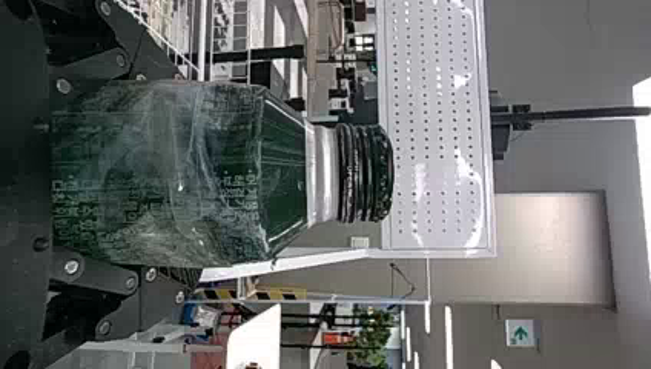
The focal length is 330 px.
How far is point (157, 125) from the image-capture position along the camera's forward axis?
9.3 centimetres

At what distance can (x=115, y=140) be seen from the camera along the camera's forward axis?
92mm

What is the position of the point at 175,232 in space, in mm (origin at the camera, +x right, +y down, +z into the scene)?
(-43, 14, 93)

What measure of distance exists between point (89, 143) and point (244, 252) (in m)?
0.053

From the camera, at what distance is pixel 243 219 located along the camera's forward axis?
0.092 meters

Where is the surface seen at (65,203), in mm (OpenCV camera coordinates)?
(-73, 6, 91)

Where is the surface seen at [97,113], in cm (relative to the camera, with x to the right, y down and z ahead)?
(-6.6, -2.0, 9.4)

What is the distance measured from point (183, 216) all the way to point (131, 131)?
1.11 inches

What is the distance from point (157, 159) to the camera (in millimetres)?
91

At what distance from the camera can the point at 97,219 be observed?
9.2 cm

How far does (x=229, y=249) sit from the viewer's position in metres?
0.098

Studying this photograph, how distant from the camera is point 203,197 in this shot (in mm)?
90

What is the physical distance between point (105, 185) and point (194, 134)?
0.092 ft

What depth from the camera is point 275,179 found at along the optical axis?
95mm

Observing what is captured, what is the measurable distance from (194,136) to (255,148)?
0.70 inches

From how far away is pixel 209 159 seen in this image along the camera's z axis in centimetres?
9.0
